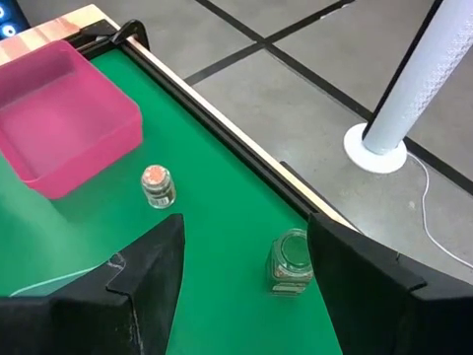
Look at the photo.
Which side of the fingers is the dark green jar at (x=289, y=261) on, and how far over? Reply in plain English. I'd say 5 cm right.
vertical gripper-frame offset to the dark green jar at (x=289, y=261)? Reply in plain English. Approximately 13 cm down.
